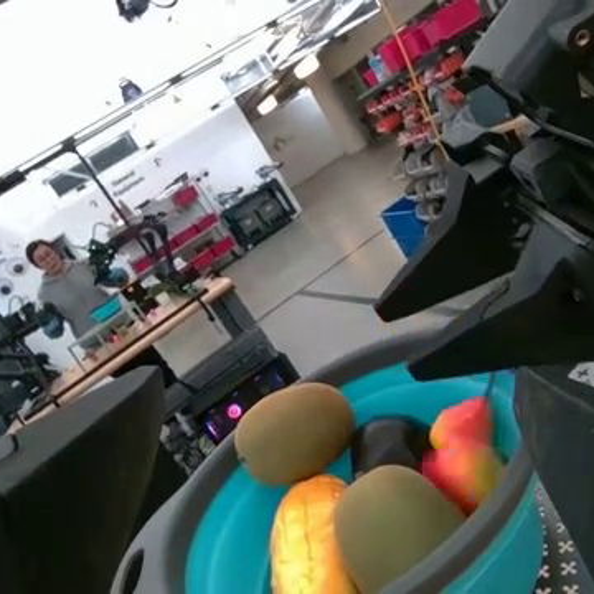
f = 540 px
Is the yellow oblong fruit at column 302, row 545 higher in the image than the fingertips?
no
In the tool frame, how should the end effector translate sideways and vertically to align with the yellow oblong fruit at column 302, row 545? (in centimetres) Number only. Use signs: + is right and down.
[-1, 14]
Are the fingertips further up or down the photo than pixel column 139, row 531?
up
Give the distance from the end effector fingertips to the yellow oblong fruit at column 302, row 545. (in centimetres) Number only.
17
